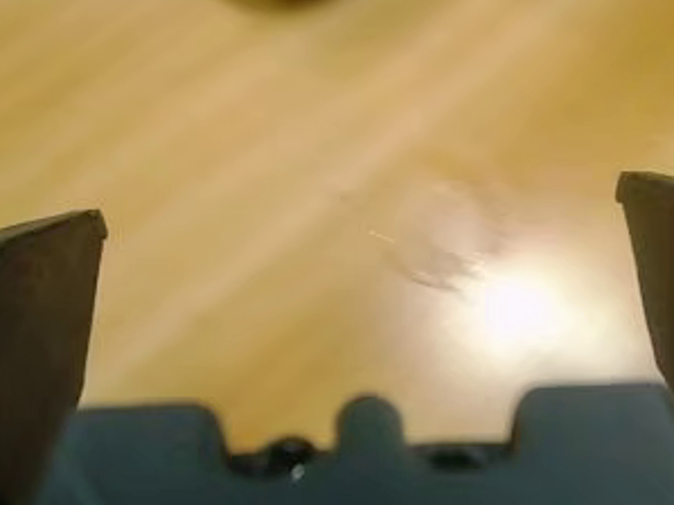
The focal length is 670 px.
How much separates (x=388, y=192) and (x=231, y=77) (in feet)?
0.265

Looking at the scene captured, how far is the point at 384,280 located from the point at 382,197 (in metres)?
0.035

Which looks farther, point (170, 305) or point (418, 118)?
point (418, 118)

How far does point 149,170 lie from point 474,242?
0.437 ft

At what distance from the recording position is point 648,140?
0.294 metres

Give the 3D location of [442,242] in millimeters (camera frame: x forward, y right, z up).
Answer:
(272, 43, 4)

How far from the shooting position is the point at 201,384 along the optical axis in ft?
0.812

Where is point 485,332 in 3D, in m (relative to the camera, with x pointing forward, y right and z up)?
(0.264, 0.059, -0.032)

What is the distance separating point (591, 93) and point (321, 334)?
16.3cm

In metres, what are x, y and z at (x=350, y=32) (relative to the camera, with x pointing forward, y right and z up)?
(0.291, 0.006, 0.095)

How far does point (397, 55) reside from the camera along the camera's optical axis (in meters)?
0.291

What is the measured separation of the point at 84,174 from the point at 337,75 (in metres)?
0.110

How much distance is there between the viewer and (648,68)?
30.4 cm

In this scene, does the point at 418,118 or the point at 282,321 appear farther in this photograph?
the point at 418,118

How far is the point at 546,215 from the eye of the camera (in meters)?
0.280

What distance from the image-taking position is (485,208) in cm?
27.7

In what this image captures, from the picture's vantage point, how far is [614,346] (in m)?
0.269

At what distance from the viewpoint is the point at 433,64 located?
11.47 inches

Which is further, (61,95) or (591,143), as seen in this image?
(591,143)

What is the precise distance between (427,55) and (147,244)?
144 millimetres

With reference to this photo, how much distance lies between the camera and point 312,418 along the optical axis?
0.817 ft
